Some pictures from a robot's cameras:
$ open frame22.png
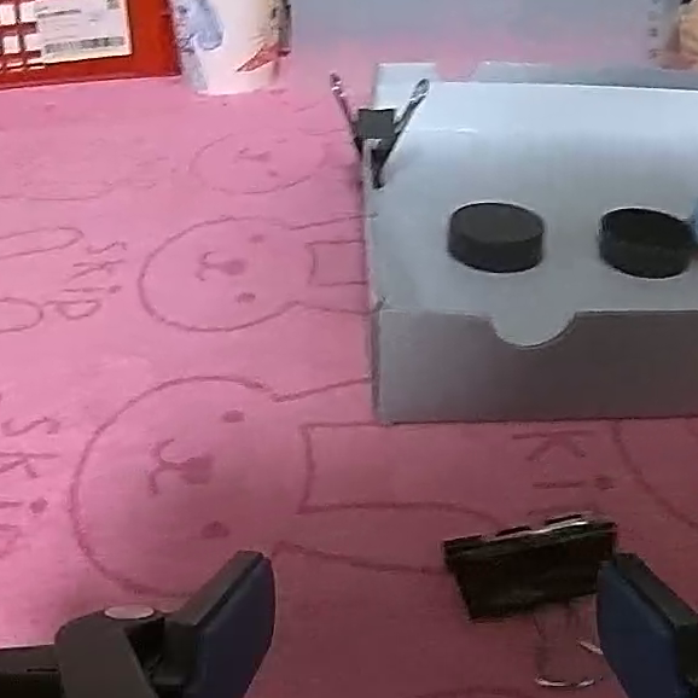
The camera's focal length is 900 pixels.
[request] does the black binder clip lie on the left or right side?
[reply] right
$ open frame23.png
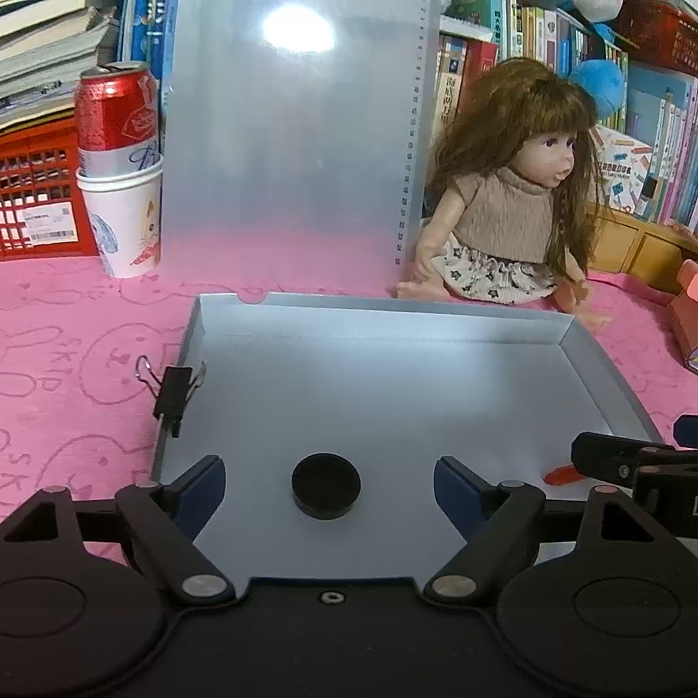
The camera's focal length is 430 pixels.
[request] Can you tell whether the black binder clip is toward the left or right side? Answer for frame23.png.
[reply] left
